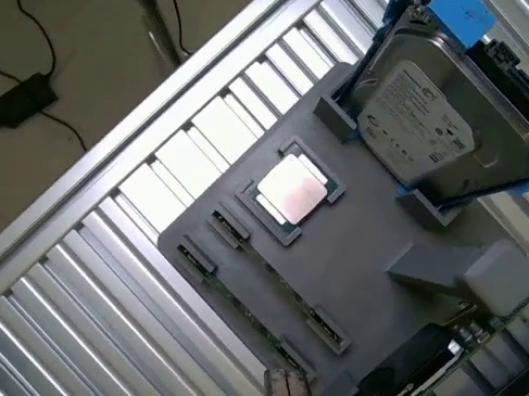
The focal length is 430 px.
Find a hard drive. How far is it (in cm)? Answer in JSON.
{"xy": [436, 103], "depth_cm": 21.8}
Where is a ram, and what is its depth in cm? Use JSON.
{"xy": [241, 309], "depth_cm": 33.6}
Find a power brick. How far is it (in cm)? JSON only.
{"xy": [23, 99], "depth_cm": 116.4}
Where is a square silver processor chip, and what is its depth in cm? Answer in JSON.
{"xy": [293, 189], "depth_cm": 31.9}
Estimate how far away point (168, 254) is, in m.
0.34
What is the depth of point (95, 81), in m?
1.17
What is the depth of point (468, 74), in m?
0.19
